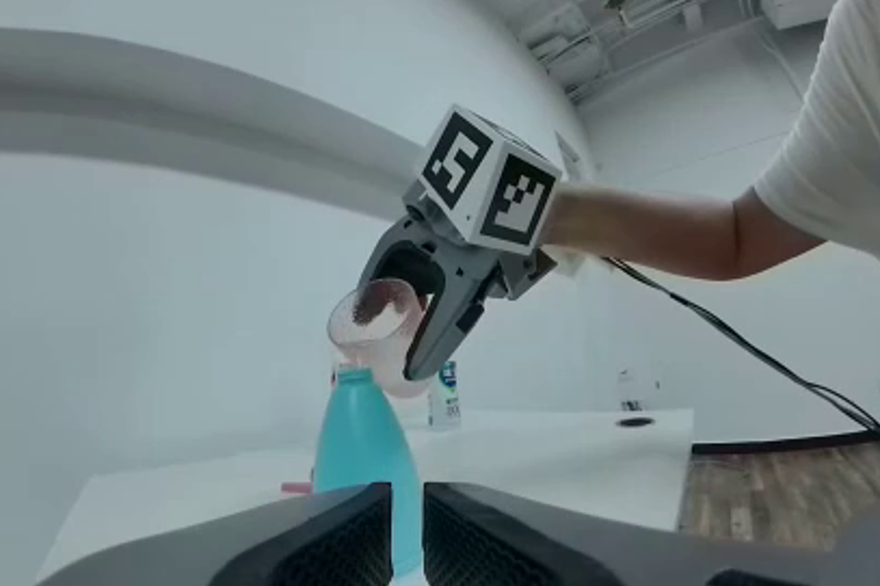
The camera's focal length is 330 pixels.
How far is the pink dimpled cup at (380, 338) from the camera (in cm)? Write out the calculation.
Physical size ≈ 6.1 cm
Opposite edges: (334, 343), (414, 336)
Size in pixels = √((414 - 334)² + (343 - 336)²) = 80 px
Distance = focal length · physical size / size in pixels = 330 · 6.1 / 80 = 25.2 cm
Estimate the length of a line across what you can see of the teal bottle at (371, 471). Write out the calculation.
Physical size ≈ 6.8 cm
Opposite edges: (314, 471), (416, 471)
Size in pixels = 416 - 314 = 102 px
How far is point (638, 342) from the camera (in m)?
2.08
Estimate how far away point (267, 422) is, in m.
0.63
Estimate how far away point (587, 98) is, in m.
2.33
